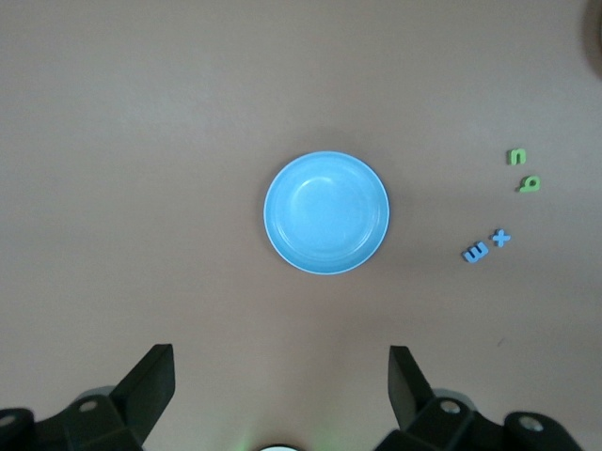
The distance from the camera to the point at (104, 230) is 61.4 centimeters.
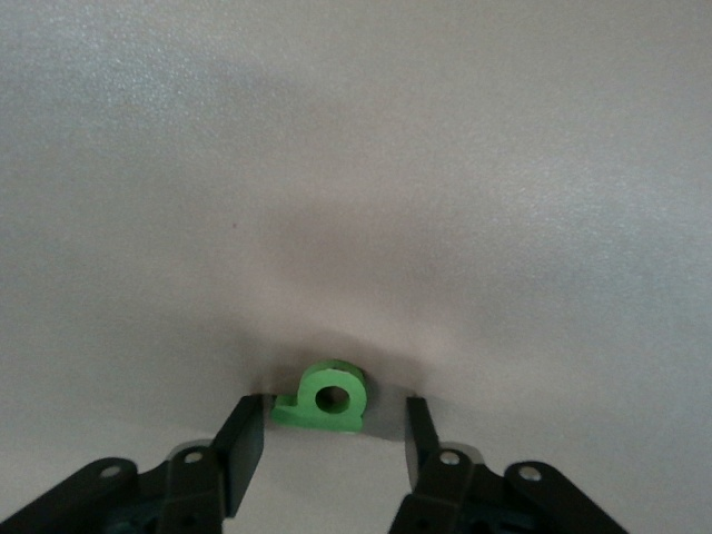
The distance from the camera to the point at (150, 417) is 15.6 centimeters.
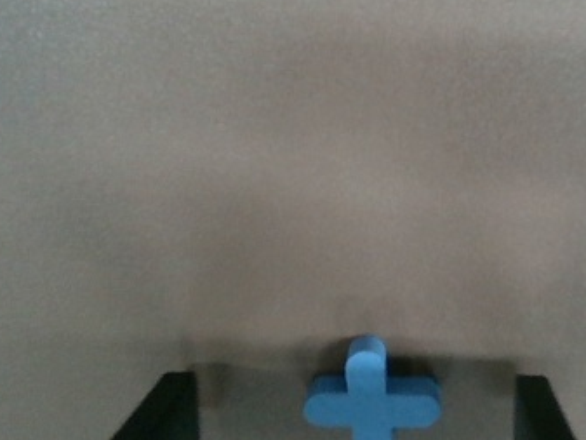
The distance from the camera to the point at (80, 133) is 14.8 centimeters.
